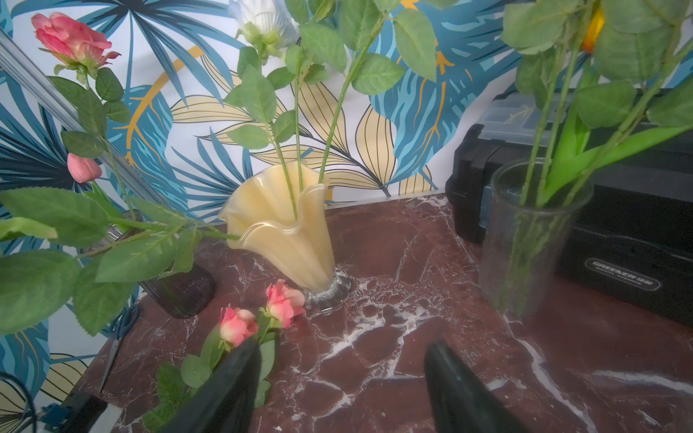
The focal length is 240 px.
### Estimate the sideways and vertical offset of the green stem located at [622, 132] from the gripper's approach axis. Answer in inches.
right by 8.8 in, up by 2.1 in

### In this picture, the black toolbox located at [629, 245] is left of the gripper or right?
right

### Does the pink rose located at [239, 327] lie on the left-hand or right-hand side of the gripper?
left

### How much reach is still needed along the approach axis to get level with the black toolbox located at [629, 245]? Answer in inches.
approximately 6.2 in

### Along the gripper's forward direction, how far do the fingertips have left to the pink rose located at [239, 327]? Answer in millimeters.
approximately 222 mm

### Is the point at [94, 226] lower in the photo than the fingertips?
no

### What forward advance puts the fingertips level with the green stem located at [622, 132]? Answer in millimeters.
approximately 141 mm

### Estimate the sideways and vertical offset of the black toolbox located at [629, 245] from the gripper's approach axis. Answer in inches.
right by 12.1 in, down by 2.3 in

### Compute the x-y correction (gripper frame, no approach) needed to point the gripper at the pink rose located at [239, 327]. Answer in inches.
left by 6.8 in, down by 10.0 in

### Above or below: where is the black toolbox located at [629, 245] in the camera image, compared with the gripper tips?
above

